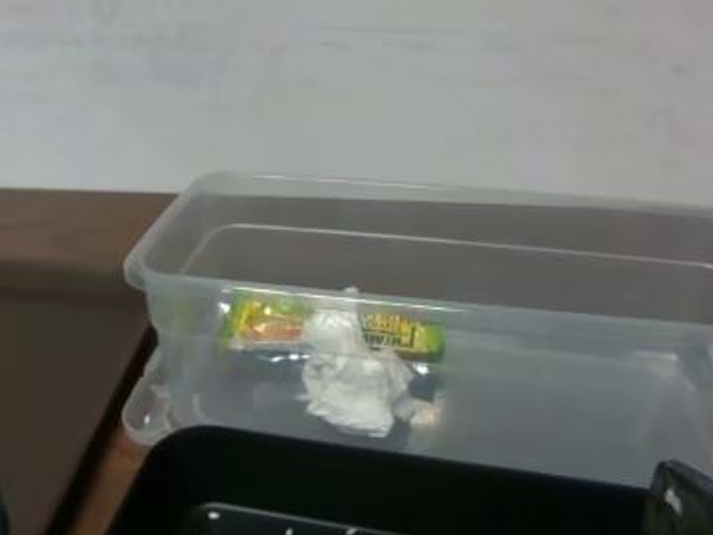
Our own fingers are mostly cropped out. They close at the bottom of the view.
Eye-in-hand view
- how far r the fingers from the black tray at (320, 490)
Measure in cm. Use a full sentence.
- The black tray at (320, 490) sits 19.6 centimeters from the gripper's fingertips.
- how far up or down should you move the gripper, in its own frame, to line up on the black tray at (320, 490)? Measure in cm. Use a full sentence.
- The gripper's vertical error to the black tray at (320, 490), expressed in its own frame, is 12.7 centimeters down.
